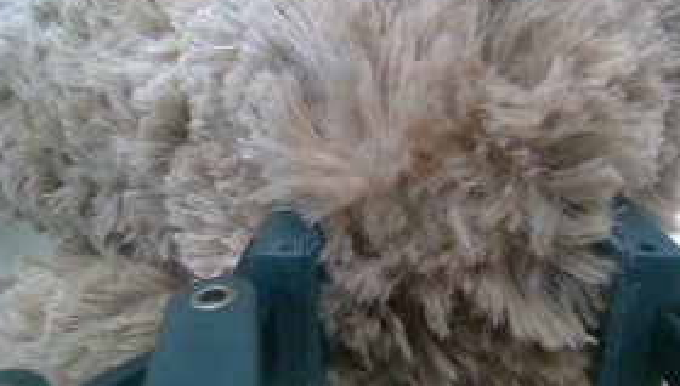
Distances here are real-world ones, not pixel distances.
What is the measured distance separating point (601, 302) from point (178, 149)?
89mm

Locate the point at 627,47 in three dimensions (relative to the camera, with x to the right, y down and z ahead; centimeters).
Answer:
(4.2, -2.1, 7.2)

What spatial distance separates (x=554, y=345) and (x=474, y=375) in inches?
0.51

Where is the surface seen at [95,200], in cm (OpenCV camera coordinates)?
(-7.5, 0.2, 17.3)

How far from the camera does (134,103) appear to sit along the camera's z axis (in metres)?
0.132

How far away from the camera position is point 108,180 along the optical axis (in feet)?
0.548

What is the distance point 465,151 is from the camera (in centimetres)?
7.5

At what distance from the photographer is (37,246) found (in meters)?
0.249

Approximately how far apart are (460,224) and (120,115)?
10.7cm

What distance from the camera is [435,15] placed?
76 mm

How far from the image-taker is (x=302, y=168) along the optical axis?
0.082 m

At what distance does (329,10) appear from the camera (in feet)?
0.270

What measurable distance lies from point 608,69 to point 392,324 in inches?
1.92

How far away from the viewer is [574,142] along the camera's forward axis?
0.073 meters

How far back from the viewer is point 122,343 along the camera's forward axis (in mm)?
165

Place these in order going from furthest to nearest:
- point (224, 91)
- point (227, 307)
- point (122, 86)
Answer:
point (122, 86) > point (224, 91) > point (227, 307)

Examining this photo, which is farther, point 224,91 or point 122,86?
point 122,86

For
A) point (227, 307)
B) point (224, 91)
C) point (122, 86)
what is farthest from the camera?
point (122, 86)

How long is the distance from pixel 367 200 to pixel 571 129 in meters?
0.031

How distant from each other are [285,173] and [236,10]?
3.2 cm

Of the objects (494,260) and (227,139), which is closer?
(494,260)

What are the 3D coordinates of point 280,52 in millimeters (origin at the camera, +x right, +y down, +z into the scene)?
(-9, -23, 87)

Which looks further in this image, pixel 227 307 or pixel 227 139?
pixel 227 139
